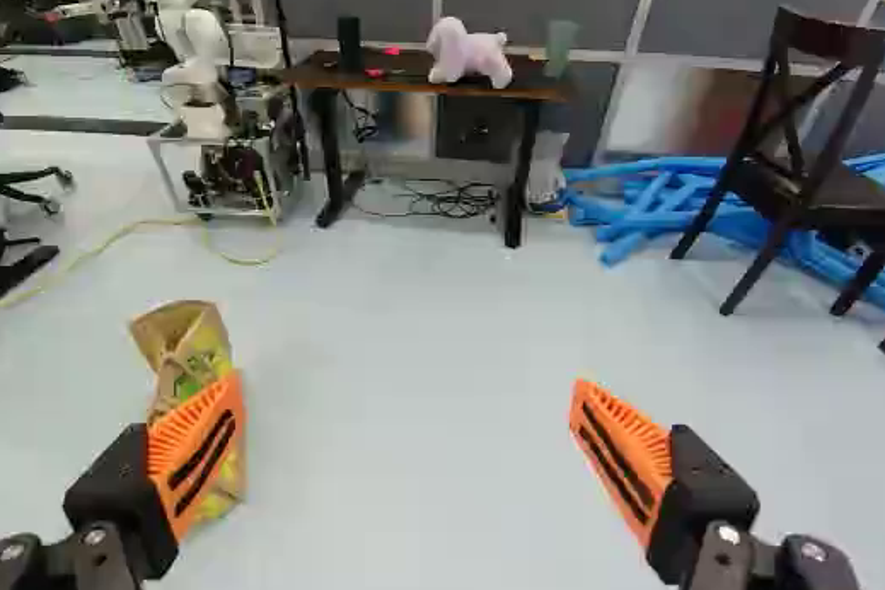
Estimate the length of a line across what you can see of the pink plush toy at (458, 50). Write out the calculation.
Physical span ≈ 26.2 cm
Opposite edges: (426, 48), (503, 55)
Span in pixels = sqrt((503 - 426)^2 + (55 - 48)^2) = 77 px
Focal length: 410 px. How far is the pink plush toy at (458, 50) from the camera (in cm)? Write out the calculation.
Depth = focal length * physical span / span in pixels = 410 * 26.2 / 77 = 139.5 cm
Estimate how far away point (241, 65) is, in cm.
170.6
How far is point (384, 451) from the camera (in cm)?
108.1
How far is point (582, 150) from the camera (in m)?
2.039
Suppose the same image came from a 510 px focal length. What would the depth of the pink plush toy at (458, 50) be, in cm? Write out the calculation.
Depth = focal length * physical span / span in pixels = 510 * 26.2 / 77 = 173.5 cm
